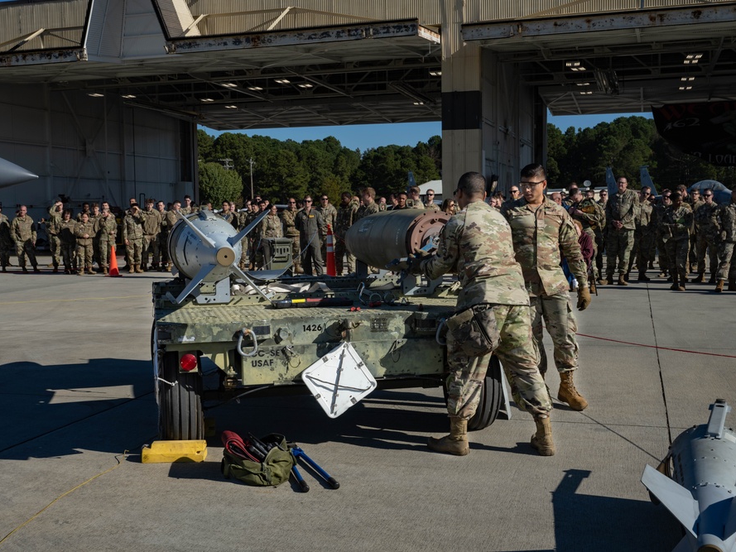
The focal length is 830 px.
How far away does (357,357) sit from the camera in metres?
5.23

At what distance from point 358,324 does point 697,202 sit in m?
13.6

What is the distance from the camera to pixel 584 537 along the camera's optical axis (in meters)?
4.05

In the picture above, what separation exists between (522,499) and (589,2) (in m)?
18.1

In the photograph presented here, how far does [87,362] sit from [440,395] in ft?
12.5

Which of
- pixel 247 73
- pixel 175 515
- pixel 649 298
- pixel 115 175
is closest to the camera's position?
pixel 175 515

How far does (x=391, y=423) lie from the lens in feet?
20.6

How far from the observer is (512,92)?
26.3m

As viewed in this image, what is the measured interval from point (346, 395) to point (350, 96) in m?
28.2

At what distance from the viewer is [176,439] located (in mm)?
5305

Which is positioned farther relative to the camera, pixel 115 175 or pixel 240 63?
pixel 115 175

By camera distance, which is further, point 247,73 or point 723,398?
point 247,73

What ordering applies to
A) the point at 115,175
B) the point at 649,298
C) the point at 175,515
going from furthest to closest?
the point at 115,175, the point at 649,298, the point at 175,515

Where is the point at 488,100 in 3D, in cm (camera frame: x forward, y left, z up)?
(2207, -319, 467)

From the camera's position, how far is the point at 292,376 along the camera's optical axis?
204 inches

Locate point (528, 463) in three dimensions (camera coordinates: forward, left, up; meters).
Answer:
(5.24, -1.01, -1.18)

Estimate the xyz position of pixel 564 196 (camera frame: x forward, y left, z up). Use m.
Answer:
(18.52, -4.38, 1.77)

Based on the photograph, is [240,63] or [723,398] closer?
[723,398]

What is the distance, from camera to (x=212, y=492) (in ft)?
15.5

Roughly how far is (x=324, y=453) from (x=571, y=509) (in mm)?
1729

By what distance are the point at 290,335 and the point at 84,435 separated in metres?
1.86

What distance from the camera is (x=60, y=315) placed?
12194 millimetres

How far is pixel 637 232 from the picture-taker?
16.5 metres
